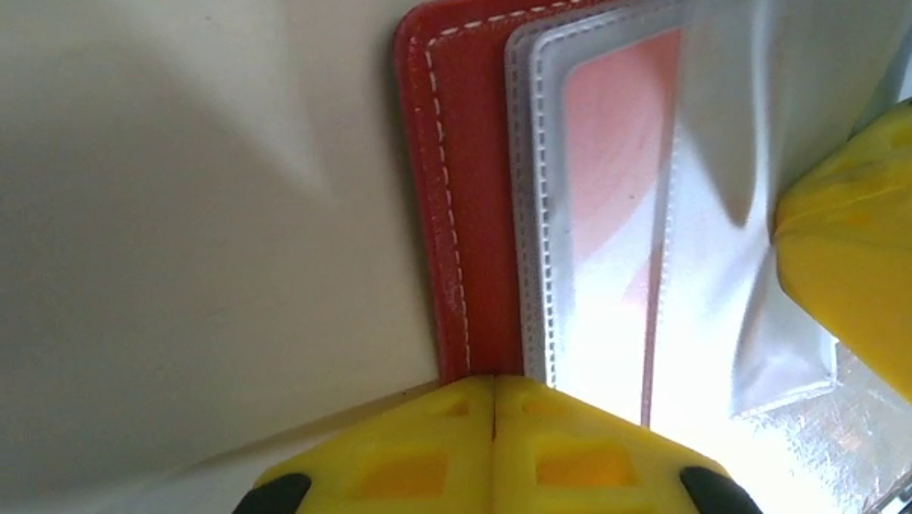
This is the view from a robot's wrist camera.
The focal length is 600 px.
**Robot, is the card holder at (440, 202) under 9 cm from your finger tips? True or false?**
true

